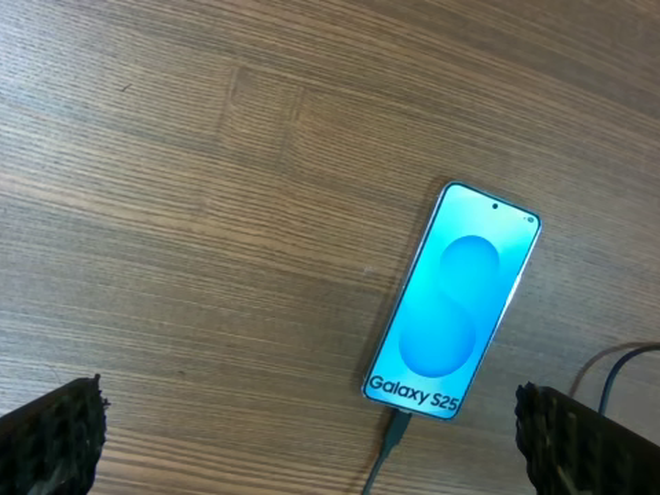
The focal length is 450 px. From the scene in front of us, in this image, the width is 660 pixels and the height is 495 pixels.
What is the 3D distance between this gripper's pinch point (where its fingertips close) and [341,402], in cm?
20.5

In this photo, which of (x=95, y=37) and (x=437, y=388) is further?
(x=437, y=388)

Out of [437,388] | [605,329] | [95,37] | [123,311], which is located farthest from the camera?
[605,329]

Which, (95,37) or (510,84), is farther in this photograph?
(510,84)

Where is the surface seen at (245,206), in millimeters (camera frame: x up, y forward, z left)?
(23, 254, 48)

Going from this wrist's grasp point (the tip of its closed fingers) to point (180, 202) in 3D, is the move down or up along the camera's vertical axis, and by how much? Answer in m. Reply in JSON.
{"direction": "up", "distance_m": 0.059}

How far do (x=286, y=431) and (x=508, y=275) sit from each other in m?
0.173

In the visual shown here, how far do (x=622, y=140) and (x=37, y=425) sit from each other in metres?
0.340

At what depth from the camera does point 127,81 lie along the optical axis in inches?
9.08

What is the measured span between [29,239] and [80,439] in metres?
0.192

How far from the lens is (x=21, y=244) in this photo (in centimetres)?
23.5

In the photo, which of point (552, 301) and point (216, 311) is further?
point (552, 301)

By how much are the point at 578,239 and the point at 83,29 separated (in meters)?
0.320

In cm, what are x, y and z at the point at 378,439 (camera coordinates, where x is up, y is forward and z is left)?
(-12.9, 29.9, -3.3)

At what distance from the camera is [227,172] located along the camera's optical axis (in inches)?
9.79

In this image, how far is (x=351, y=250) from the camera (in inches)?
10.66

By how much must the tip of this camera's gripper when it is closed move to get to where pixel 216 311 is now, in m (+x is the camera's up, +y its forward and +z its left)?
(-0.004, 0.167, 0.064)

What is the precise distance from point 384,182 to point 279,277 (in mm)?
84

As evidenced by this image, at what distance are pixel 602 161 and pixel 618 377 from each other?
0.159 metres

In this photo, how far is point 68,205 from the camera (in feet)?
0.773

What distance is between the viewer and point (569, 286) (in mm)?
305

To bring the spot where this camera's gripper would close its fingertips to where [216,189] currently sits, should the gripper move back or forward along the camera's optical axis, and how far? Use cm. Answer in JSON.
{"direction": "forward", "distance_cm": 15.4}

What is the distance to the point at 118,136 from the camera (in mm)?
235

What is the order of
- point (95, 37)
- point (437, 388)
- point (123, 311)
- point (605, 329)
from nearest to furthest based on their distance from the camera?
point (95, 37)
point (123, 311)
point (437, 388)
point (605, 329)

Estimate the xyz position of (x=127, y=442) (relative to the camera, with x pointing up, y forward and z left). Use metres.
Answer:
(-0.119, 0.267, 0.124)

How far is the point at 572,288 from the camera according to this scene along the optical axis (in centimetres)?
30.6

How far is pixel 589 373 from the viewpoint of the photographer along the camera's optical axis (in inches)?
12.67
